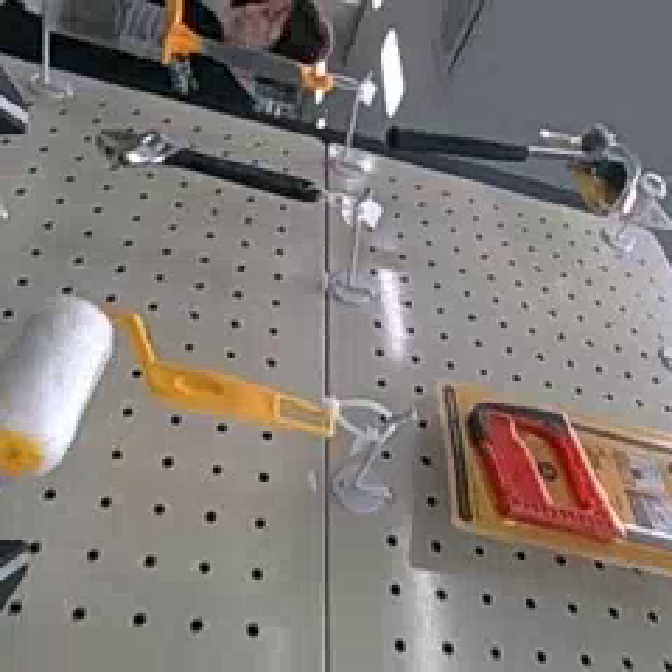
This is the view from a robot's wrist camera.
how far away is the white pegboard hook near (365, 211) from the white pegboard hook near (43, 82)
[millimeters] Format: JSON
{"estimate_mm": 336}
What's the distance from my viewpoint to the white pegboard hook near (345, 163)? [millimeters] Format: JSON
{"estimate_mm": 610}
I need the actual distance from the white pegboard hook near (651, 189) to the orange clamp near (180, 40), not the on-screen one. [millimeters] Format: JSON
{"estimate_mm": 466}
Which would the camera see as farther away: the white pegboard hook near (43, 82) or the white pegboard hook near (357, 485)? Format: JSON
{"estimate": "white pegboard hook near (43, 82)"}
